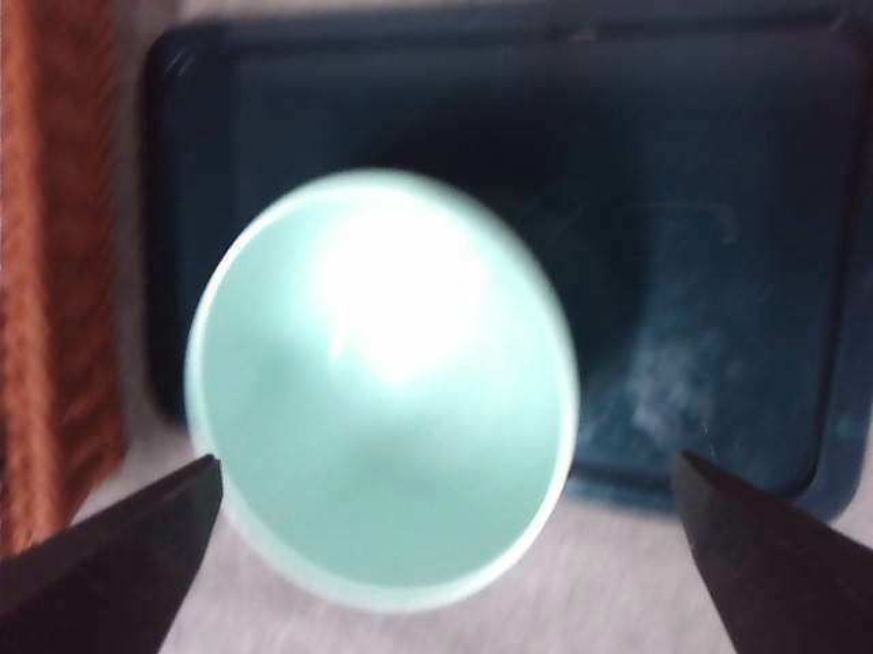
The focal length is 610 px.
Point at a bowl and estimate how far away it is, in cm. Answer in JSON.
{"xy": [383, 395], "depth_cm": 23.6}
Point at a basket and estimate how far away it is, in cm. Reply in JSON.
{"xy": [55, 273], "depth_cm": 21.9}
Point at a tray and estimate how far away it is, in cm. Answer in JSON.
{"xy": [709, 273], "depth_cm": 19.2}
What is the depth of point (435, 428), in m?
0.228
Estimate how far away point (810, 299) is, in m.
0.184
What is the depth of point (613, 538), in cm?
21.8
